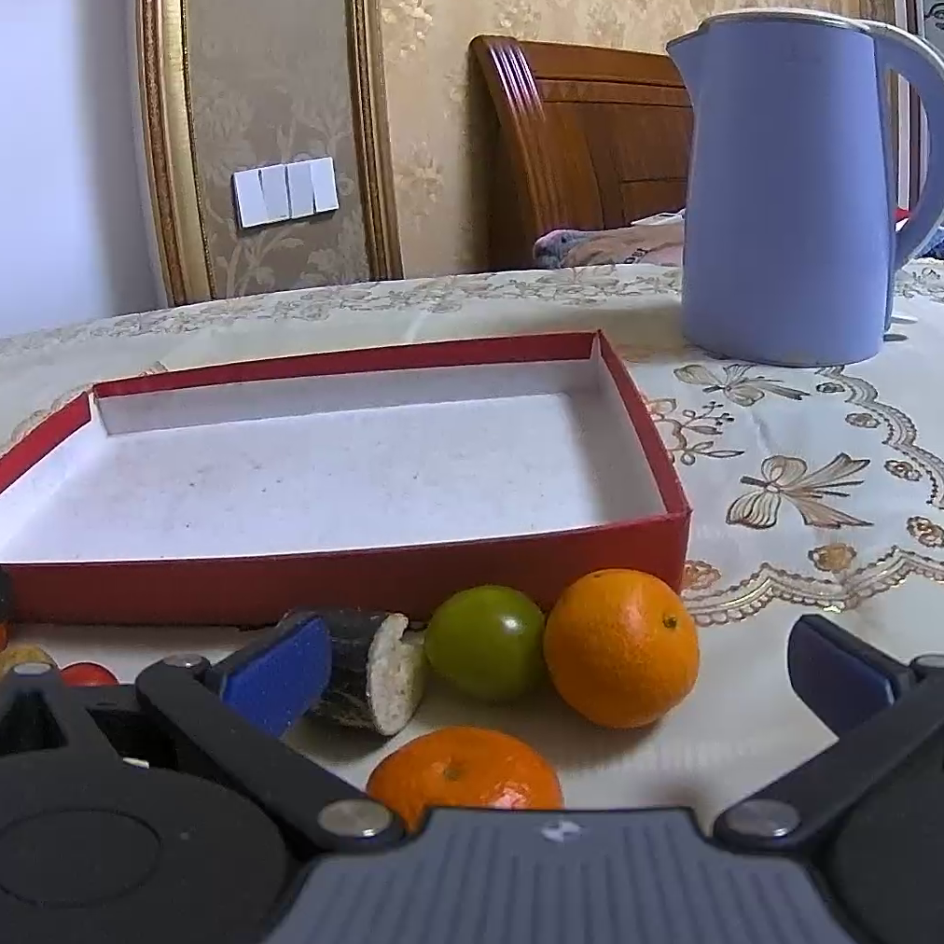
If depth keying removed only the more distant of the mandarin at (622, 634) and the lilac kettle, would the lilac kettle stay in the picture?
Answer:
no
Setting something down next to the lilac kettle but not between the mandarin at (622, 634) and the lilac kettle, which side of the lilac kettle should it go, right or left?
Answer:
right
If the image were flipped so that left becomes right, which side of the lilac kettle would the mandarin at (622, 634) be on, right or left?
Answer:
right
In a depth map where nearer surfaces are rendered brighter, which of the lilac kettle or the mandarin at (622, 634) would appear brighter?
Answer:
the mandarin
